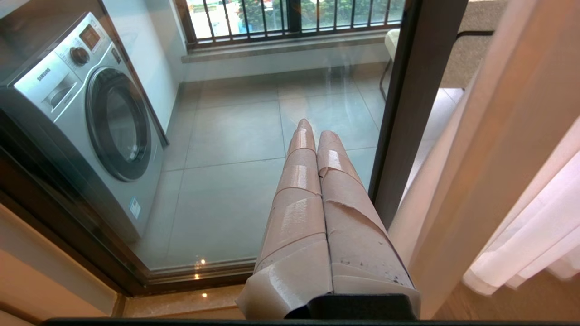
**How far is the spot at pixel <196, 287> from where the picture was taken?**
113.0 centimeters

**Along the viewing direction, how far away is the spot at pixel <189, 306>?**
110.0 centimeters

**How far back from the lens is the spot at pixel <402, 29>?**
49.2 centimeters

